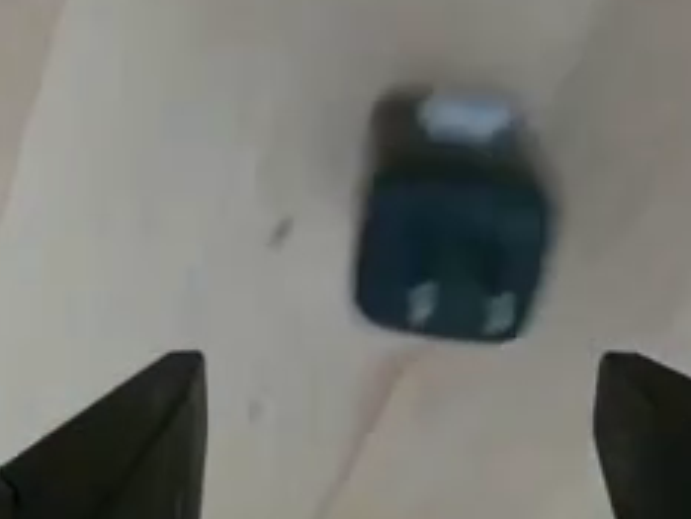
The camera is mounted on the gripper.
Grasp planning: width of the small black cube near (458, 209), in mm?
33
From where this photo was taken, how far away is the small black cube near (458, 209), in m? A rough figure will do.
0.16
